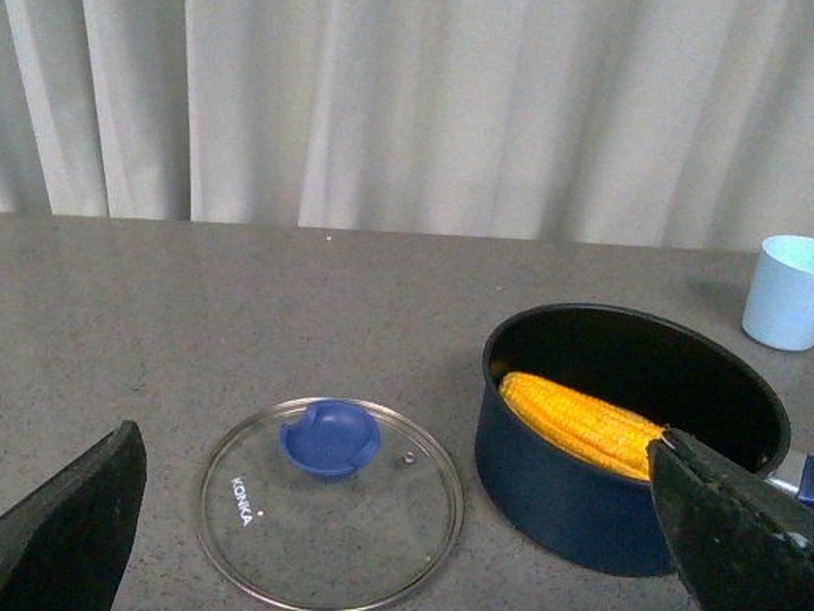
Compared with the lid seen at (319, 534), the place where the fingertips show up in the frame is higher.
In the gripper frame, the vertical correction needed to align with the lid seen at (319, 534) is 23cm down.
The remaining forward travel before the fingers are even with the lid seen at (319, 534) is 18cm.
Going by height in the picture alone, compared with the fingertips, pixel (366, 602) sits lower.
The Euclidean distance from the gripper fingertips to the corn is 29cm.
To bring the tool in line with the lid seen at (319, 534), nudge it left.
